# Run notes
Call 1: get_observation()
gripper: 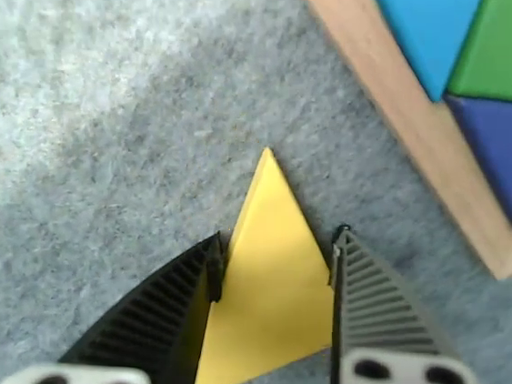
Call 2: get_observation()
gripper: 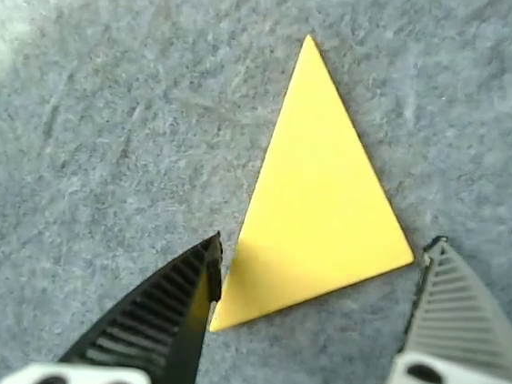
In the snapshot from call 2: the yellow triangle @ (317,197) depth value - 12.0 centimetres
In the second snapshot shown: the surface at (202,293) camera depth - 10.9 centimetres
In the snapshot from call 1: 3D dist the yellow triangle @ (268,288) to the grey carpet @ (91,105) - 7.0 centimetres
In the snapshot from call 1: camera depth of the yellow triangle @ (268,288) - 12.2 centimetres
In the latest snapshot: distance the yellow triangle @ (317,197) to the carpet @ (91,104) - 7.6 centimetres
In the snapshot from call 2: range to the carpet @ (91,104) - 12.8 centimetres
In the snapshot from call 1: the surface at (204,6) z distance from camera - 9.1 centimetres
